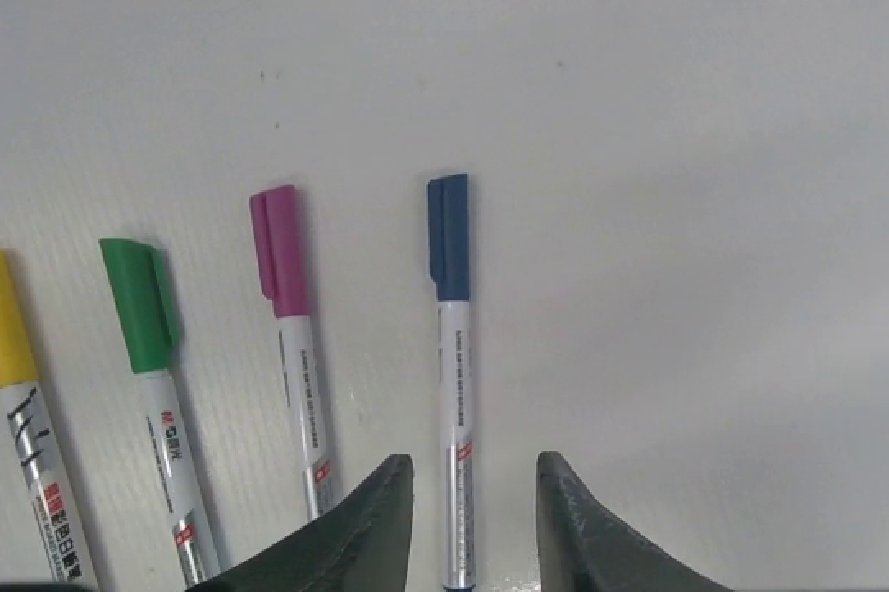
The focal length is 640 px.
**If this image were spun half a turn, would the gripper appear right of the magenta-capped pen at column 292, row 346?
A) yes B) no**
B)

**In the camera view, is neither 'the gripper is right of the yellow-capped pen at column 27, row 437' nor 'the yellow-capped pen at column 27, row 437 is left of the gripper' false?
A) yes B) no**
A)

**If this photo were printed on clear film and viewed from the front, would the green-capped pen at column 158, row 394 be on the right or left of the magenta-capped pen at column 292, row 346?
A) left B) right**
A)

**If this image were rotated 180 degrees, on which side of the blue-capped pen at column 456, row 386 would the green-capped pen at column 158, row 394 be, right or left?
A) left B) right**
B)

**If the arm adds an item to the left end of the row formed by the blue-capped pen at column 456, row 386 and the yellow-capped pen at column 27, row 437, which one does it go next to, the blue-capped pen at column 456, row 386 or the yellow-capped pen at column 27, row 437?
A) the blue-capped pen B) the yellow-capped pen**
B)

